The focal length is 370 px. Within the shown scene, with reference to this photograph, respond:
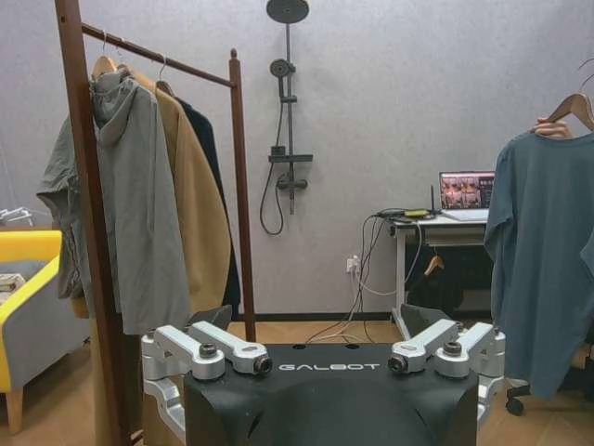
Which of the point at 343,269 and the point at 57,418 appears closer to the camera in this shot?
the point at 57,418

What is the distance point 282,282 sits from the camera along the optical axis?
8.098ft

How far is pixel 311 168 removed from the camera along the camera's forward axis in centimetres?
234.6

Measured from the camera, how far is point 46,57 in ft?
7.62

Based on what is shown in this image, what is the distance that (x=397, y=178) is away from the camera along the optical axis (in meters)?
2.33

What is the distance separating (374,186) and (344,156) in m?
0.27

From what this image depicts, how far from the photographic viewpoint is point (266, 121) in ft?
7.59

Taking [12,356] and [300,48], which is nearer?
[12,356]

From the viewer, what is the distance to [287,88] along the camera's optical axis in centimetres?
223.9

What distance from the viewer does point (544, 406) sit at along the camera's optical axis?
1.56 m

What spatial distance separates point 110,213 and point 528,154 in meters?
1.17

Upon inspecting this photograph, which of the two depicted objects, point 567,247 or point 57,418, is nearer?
point 567,247

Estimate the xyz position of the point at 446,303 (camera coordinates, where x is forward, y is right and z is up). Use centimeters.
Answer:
(194.6, 79.0, -40.3)

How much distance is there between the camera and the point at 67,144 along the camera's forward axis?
39.46 inches

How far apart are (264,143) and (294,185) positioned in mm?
336

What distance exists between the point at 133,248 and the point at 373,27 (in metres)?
2.00

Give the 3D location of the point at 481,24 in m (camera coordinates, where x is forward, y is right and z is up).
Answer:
(2.166, 1.090, 1.215)

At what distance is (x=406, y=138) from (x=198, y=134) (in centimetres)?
159.9

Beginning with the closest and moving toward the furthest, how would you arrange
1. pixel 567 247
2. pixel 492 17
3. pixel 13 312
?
pixel 567 247, pixel 13 312, pixel 492 17

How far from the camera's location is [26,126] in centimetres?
239.6

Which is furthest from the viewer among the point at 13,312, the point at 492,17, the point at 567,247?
the point at 492,17

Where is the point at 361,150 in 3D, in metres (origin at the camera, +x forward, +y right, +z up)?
(2.313, 0.396, 0.486)

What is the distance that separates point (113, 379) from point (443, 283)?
1.57 m
